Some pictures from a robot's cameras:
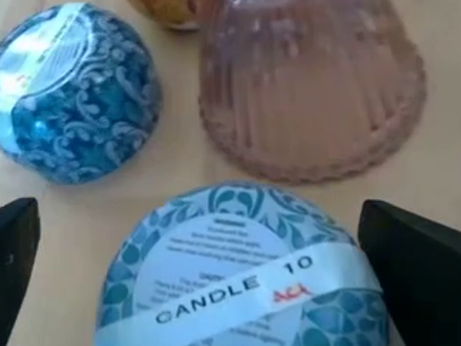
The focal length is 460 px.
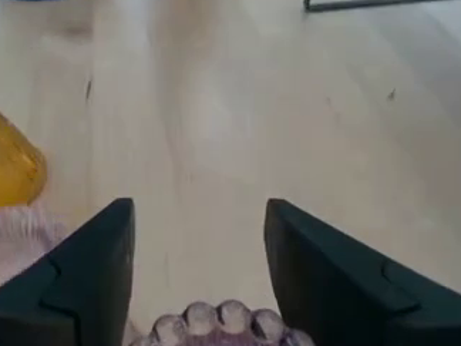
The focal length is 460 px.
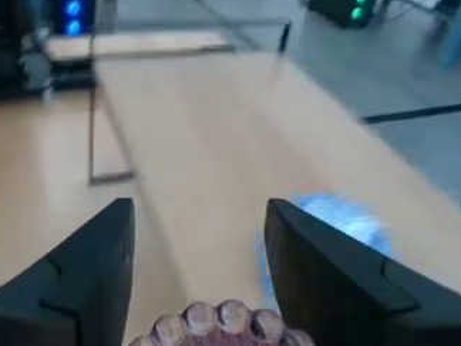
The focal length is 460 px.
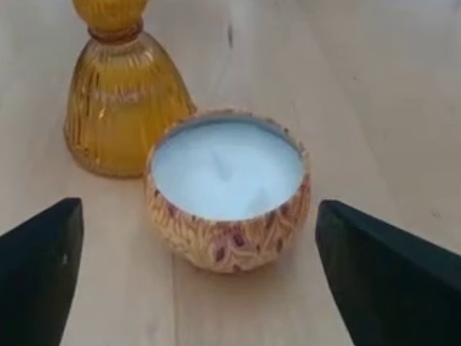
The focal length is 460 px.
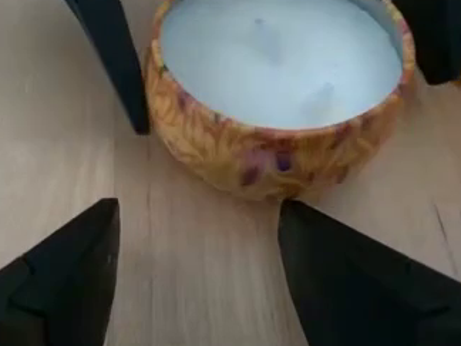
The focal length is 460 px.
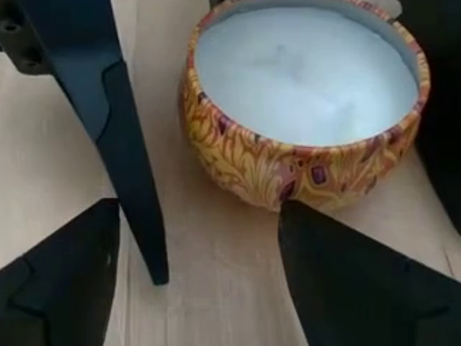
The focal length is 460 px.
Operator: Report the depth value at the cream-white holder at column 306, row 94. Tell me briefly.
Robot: Roughly 114 mm.
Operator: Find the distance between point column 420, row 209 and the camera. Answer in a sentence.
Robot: Its depth is about 138 mm.
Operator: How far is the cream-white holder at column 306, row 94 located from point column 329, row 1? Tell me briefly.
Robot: 31 mm
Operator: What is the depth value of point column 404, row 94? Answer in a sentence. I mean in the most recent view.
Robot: That's 118 mm.
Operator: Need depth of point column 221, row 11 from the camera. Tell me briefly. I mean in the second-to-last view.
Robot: 117 mm, roughly.
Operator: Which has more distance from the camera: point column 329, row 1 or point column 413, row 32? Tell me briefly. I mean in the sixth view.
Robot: Looks like point column 413, row 32.
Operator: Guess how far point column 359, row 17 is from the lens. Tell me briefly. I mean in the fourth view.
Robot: Looks like 309 mm.
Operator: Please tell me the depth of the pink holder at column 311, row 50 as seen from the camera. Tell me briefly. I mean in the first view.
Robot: Depth: 118 mm.
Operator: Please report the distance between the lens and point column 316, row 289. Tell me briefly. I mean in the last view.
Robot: Estimated at 92 mm.
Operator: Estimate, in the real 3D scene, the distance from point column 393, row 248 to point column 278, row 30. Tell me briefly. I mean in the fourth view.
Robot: Looks like 237 mm.
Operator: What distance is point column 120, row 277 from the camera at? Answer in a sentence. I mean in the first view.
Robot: The camera is 89 mm from point column 120, row 277.
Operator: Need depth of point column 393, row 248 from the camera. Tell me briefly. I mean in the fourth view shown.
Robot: Close to 86 mm.
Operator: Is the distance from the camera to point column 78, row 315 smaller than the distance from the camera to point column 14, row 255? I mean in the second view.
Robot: Yes
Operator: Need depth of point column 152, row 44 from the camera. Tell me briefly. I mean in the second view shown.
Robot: Maybe 373 mm.
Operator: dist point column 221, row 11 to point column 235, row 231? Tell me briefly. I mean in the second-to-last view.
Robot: About 56 mm.
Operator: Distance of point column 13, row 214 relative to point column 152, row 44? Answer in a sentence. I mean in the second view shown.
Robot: The distance is about 259 mm.
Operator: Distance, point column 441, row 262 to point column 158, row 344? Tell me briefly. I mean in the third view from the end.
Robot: Close to 106 mm.
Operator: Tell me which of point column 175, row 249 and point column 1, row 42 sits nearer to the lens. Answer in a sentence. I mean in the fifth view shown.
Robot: That's point column 175, row 249.
